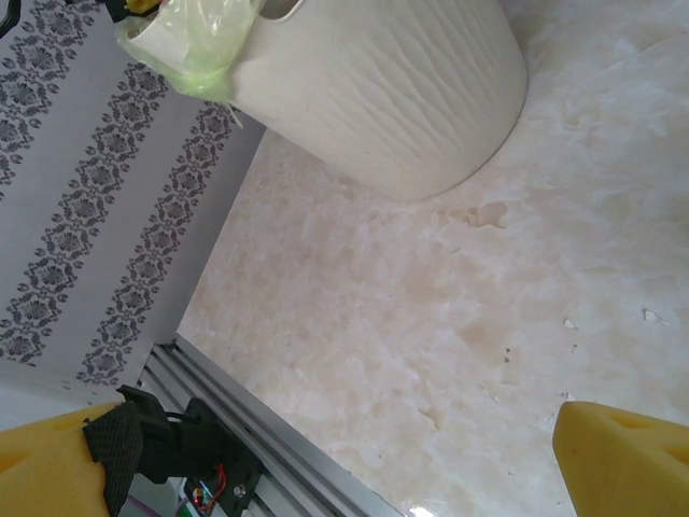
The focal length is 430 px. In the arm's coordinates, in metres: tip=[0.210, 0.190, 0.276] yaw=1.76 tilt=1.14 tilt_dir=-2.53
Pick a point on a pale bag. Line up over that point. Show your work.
Pale bag: at (194, 53)
Where the gripper would land: (628, 475)
Error right in the image ≈ -0.118 m
Error up in the image ≈ 0.240 m
Image right, in the arm's axes = (cos(yaw), sin(yaw)) = (cos(1.76), sin(1.76)) = (-0.188, 0.982)
Image up, in the arm's axes = (-sin(yaw), cos(yaw)) = (-0.982, -0.188)
Move = error right × image right + error up × image up = -0.118 × (-0.188, 0.982) + 0.240 × (-0.982, -0.188) = (-0.213, -0.161) m
Target = tip + move = (0.210, 0.190) + (-0.213, -0.161) = (-0.003, 0.029) m
Length of the move = √((-0.213)² + (-0.161)²) = 0.267 m
Already lined up (within 0.02 m)? 0.267 ≥ 0.02, so no
